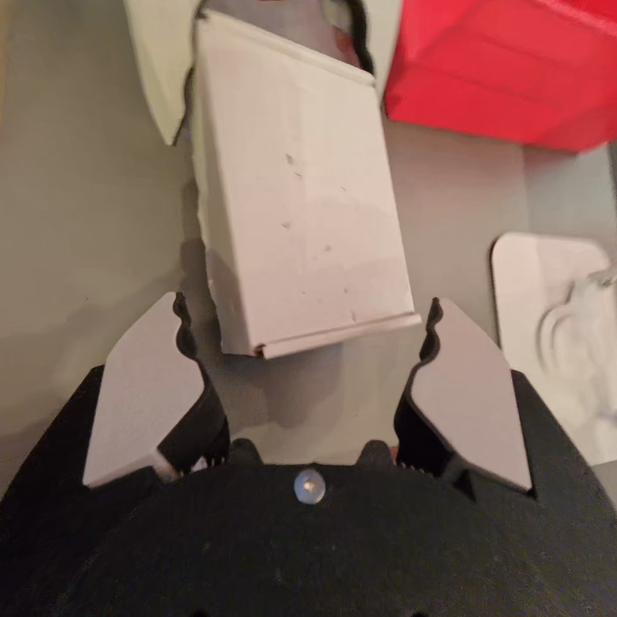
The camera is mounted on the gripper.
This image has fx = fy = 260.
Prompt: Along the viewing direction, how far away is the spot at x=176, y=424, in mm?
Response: Around 63 millimetres

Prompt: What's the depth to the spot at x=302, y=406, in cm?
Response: Around 18.4 centimetres

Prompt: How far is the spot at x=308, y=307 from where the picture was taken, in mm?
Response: Around 123 millimetres

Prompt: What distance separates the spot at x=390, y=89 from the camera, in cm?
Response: Around 19.6 centimetres

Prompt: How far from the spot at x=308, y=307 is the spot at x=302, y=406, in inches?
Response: Around 3.7 inches

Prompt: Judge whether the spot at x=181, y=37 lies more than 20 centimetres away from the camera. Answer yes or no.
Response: No

